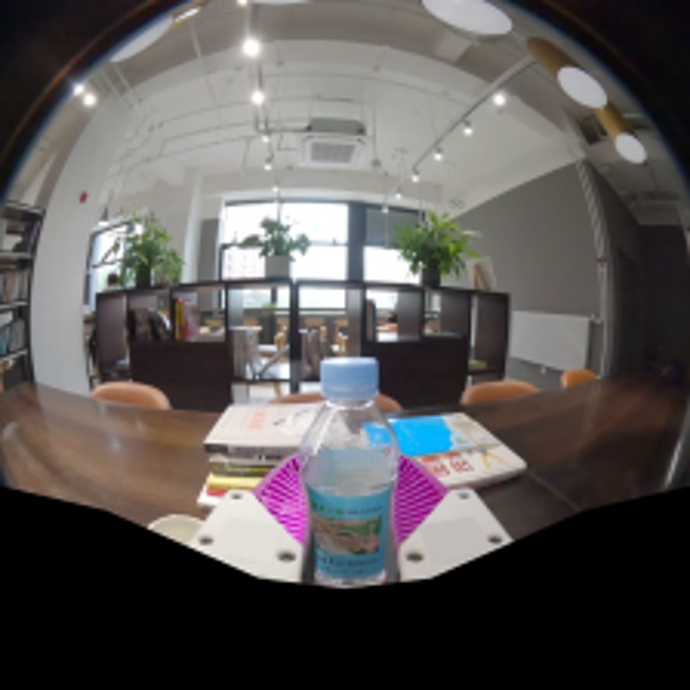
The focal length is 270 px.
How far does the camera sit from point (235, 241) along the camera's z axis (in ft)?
17.65

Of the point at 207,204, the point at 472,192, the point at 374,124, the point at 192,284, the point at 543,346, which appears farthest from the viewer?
the point at 207,204

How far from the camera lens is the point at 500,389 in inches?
33.17

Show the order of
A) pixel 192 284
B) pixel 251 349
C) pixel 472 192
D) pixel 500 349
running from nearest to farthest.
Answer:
1. pixel 192 284
2. pixel 251 349
3. pixel 500 349
4. pixel 472 192

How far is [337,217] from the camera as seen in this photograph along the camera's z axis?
223.50 inches

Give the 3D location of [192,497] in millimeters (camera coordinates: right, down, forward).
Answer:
(-239, 239, 316)

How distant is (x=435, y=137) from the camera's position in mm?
3339

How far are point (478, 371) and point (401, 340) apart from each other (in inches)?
23.68

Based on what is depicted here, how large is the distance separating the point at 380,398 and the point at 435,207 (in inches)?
241.47

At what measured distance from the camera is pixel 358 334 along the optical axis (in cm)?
152.3

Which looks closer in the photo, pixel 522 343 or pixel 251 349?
pixel 251 349

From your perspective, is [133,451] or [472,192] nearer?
[133,451]

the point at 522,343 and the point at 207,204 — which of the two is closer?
the point at 522,343

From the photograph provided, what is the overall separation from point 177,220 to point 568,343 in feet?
23.12

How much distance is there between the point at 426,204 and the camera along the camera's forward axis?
5.46m

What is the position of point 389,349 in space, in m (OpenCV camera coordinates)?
(0.250, 0.031, 1.531)

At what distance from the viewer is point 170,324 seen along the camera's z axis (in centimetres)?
134.3

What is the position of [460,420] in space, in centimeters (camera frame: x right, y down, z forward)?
(26.3, 17.5, 56.4)

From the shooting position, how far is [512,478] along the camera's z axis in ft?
1.19

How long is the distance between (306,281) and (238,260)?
4.75m

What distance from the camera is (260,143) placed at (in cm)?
367.1

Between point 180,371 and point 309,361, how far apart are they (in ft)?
2.58

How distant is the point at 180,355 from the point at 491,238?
4.87 m
